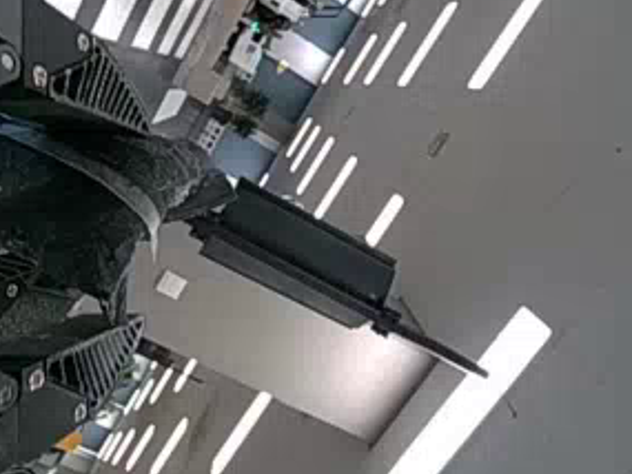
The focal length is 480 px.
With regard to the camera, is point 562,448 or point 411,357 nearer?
point 562,448

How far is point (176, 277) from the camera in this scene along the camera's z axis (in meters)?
2.390

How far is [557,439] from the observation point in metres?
1.856

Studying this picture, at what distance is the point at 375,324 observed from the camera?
180.6 centimetres

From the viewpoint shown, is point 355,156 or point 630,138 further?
point 355,156

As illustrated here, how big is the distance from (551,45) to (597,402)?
260.2cm

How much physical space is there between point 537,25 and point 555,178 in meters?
1.724

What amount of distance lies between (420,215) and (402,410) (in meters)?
1.649

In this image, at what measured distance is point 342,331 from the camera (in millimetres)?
2572

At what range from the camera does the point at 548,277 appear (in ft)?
7.645

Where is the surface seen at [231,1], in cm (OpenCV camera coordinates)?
(-110.8, -310.2, 617.8)

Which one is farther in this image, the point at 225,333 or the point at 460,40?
the point at 460,40

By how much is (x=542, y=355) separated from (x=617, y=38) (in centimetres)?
193.1

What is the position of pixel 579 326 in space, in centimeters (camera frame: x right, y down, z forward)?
(110.1, 37.5, 202.8)

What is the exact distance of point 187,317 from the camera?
2450 millimetres

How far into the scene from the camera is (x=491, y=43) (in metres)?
4.326

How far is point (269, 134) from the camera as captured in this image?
9.419m

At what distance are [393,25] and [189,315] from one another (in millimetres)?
6750

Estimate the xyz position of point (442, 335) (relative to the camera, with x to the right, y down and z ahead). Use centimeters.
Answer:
(73.5, 57.6, 283.1)

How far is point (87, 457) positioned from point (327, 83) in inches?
305.63

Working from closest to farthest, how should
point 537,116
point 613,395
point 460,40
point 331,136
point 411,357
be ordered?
point 613,395, point 411,357, point 537,116, point 460,40, point 331,136

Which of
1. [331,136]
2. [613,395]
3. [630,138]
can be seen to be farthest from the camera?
[331,136]

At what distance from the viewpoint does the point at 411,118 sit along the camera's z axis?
17.038ft
